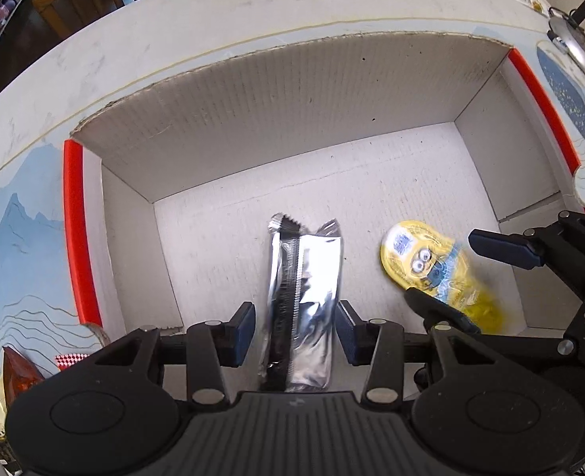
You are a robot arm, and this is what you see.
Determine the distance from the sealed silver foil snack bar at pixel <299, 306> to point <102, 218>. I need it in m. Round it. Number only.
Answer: 0.12
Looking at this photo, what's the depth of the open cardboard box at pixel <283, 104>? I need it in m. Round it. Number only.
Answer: 0.16
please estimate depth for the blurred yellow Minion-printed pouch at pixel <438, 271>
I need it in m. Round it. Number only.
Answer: 0.20
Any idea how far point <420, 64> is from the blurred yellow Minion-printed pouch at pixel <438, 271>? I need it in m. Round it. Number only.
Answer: 0.14
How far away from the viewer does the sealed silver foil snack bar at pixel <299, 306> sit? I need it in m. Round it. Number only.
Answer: 0.18
